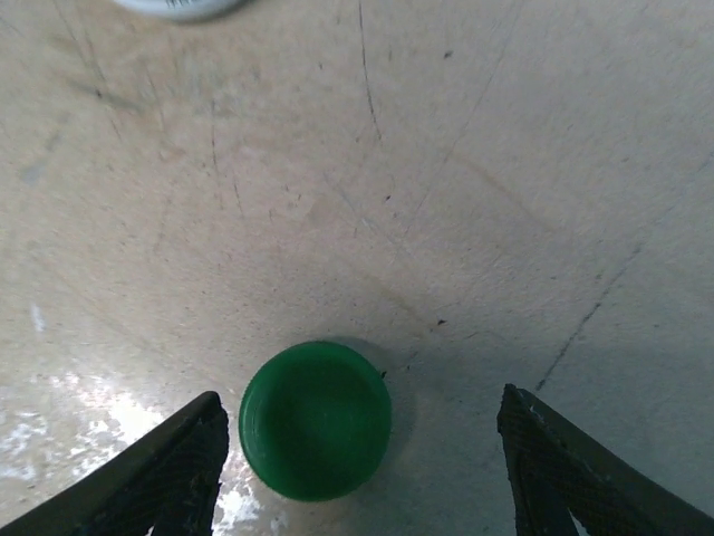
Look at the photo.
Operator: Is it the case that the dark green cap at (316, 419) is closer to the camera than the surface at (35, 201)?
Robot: Yes.
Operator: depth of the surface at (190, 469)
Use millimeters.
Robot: It's 79 mm away.
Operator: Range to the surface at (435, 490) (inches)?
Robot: I'd estimate 4.6 in.
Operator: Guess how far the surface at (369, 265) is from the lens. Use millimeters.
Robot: Maybe 125 mm.
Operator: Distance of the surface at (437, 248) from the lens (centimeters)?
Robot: Looks like 12.5 cm.
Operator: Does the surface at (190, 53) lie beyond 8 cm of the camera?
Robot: Yes.
